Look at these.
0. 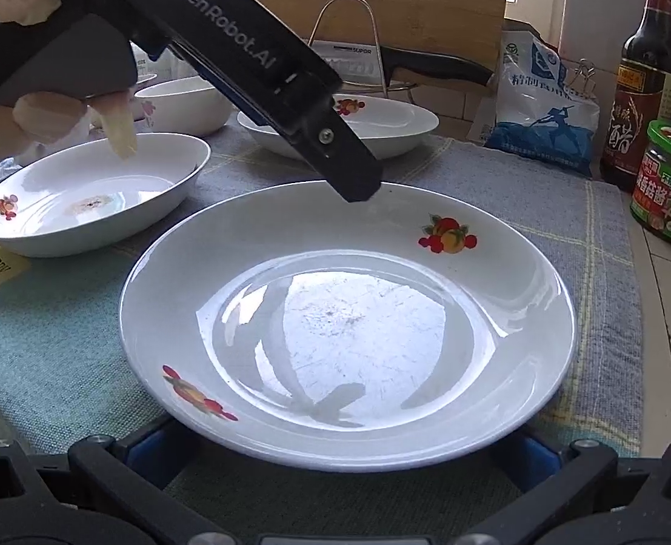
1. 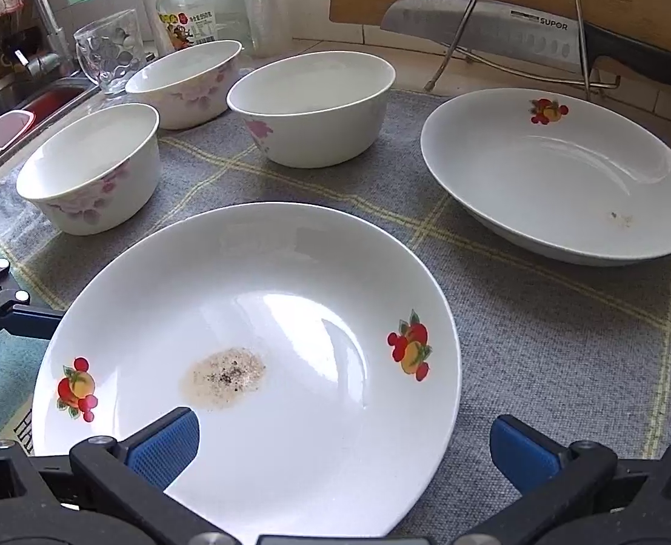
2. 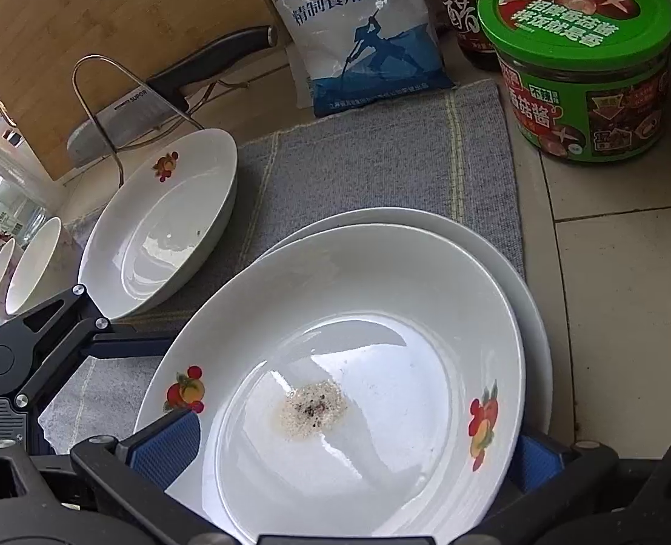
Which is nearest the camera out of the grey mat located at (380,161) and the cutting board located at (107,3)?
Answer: The grey mat, I think.
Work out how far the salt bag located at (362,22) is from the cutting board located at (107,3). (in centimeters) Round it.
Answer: It comes to 25 cm.
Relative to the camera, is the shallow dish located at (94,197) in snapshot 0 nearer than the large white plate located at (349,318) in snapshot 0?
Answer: No
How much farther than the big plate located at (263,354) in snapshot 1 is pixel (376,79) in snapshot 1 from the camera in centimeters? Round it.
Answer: 10 cm behind.
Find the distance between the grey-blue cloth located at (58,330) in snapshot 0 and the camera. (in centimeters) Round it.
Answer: About 19 cm from the camera.
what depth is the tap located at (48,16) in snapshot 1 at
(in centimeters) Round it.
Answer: Its depth is about 55 cm.
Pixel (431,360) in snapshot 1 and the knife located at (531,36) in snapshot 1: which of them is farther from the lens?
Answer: The knife located at (531,36) in snapshot 1 is further away.
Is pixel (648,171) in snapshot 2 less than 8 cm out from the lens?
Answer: No
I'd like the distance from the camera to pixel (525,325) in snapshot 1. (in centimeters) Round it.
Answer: I'd say 20 cm.
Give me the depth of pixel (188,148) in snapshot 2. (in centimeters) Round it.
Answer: It's 38 cm away.
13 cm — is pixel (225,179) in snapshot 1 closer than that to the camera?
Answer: No
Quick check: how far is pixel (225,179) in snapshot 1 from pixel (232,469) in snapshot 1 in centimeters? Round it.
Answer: Best guess: 21 cm.
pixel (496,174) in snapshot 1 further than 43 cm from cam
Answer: No
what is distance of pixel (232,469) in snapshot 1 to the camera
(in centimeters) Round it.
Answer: That's 16 cm.
